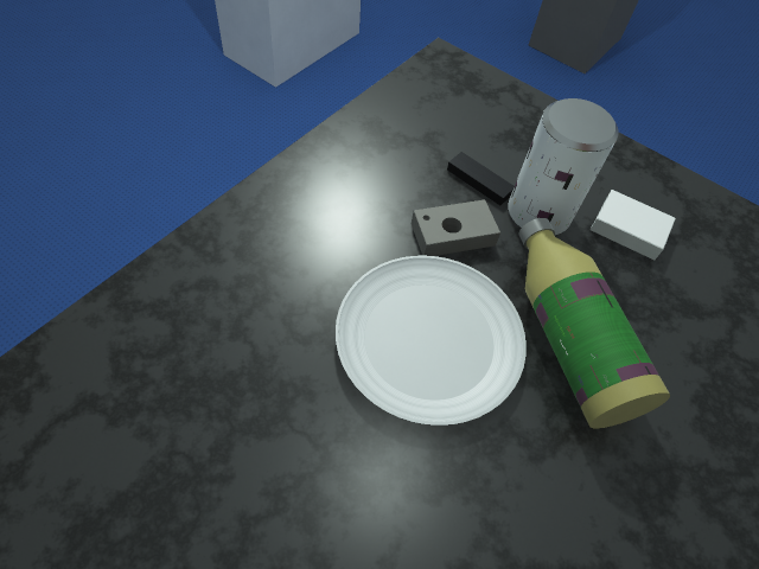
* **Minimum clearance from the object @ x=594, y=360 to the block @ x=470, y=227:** 0.7 in
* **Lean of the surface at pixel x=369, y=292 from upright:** 67 deg
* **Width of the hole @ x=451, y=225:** 0.8 in
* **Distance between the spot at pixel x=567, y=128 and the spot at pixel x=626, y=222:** 5.5 in
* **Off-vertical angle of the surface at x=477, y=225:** 90 deg
